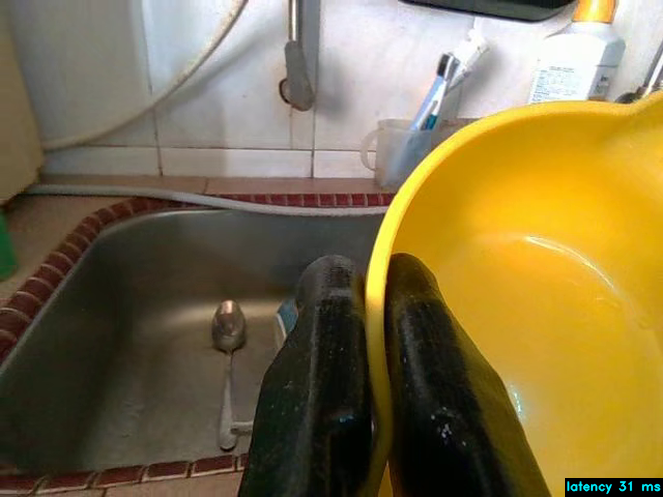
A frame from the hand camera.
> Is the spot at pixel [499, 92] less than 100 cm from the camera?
yes
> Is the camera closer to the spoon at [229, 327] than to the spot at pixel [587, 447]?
no
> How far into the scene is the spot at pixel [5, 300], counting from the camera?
28.4 cm
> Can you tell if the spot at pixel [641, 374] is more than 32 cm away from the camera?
no
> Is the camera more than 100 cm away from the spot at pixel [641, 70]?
no
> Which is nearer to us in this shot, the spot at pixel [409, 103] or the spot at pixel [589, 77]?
the spot at pixel [589, 77]
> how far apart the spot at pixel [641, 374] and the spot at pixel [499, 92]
49.9 cm
